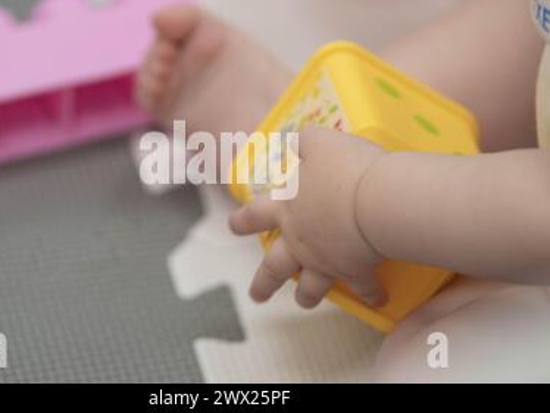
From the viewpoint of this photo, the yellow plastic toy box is 843 mm away.
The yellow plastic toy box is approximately 112 mm in width.
